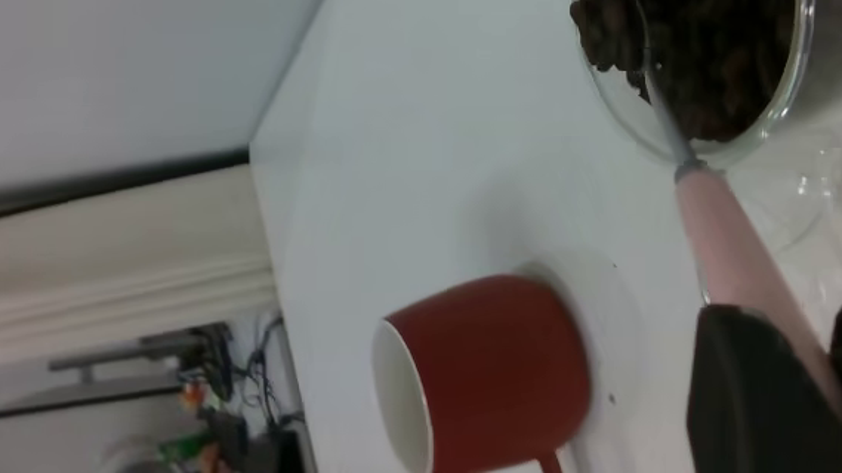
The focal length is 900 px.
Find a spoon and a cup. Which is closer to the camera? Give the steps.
Spoon: pixel (740, 274), depth ≈ 13.5 cm
Cup: pixel (481, 365), depth ≈ 41.2 cm
Depths: 13.5 < 41.2
Closer to the camera: spoon
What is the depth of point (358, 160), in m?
0.71
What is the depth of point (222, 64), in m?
0.82
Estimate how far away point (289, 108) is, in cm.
86.9
